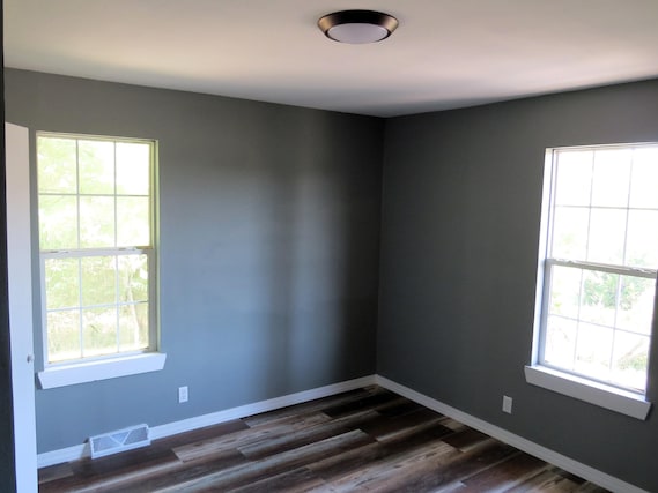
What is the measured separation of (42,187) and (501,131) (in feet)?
10.0

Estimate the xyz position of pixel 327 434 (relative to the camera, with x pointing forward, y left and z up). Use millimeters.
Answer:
(3662, 9, -1384)

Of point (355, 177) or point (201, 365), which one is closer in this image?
point (201, 365)

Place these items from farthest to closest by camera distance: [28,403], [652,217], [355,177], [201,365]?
[355,177], [201,365], [652,217], [28,403]

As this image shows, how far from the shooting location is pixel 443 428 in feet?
12.5

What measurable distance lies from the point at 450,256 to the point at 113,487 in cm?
280

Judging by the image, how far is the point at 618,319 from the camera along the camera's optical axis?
305 centimetres

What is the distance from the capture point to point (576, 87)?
3008 mm

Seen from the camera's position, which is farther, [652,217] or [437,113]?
[437,113]

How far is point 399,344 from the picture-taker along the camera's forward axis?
4454mm

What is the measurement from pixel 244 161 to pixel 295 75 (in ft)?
3.39

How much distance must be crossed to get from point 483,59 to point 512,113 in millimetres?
1204

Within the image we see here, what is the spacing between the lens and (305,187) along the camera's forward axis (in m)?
4.06

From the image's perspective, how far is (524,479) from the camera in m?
3.13

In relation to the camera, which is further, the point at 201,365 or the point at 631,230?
the point at 201,365

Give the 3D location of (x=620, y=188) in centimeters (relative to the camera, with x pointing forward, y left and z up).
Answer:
(302, -175, 35)

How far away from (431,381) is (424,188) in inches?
63.4

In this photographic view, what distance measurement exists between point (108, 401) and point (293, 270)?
1.63 m

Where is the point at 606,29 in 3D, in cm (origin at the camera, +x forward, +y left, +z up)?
(192, -106, 83)

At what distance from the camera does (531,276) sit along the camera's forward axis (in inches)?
134

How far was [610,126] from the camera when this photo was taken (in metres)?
2.96

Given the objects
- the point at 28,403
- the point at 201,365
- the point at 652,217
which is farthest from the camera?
the point at 201,365

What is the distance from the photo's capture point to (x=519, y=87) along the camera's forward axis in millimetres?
3035
